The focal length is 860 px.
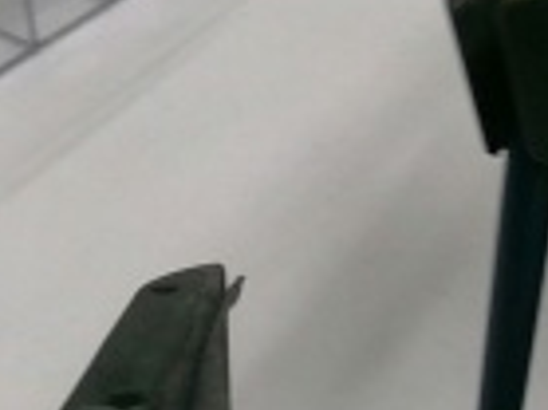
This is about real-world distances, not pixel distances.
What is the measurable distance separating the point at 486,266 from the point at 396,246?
0.028 metres

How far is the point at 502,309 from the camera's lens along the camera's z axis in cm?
12.0

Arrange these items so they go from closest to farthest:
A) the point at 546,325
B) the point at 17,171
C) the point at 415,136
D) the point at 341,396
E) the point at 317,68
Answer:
the point at 341,396, the point at 546,325, the point at 17,171, the point at 415,136, the point at 317,68

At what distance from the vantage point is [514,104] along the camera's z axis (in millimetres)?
115

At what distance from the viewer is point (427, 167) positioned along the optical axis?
0.292 metres

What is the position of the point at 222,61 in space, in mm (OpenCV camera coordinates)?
(-19, -53, 330)

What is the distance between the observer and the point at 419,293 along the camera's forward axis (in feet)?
0.814

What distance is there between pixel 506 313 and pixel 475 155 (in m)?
0.185

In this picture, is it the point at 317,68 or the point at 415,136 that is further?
the point at 317,68

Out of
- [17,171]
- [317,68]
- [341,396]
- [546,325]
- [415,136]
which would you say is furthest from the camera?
[317,68]

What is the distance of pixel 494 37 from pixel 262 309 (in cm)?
13.8

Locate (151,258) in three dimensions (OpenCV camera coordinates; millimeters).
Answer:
(-35, 16, 252)

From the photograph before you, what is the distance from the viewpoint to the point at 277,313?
0.239 metres

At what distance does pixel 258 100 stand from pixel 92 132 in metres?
0.060

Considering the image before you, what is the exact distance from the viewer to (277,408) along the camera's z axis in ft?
0.705

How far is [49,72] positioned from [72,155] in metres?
0.047

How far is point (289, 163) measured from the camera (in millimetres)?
288

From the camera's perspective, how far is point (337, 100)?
1.040 feet

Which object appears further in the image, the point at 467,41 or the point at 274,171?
the point at 274,171

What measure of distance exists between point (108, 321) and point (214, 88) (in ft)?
0.374

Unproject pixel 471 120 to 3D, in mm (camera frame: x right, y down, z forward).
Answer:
(72, -31, 313)

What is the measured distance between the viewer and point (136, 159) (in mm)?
284
